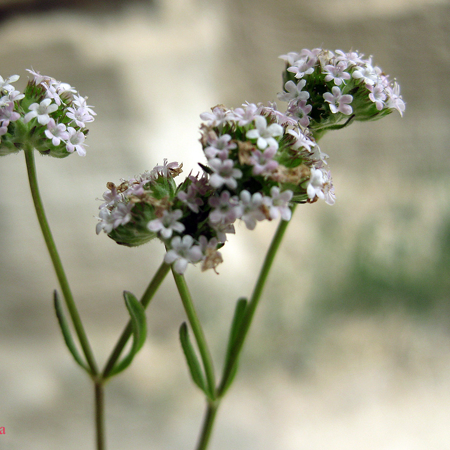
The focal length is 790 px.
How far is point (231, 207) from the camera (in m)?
0.07
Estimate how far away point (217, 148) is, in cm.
7.2
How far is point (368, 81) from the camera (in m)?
0.08
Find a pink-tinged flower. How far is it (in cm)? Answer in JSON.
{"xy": [182, 253], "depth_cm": 7.2}
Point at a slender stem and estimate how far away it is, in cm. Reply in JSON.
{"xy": [58, 262], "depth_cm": 8.4}
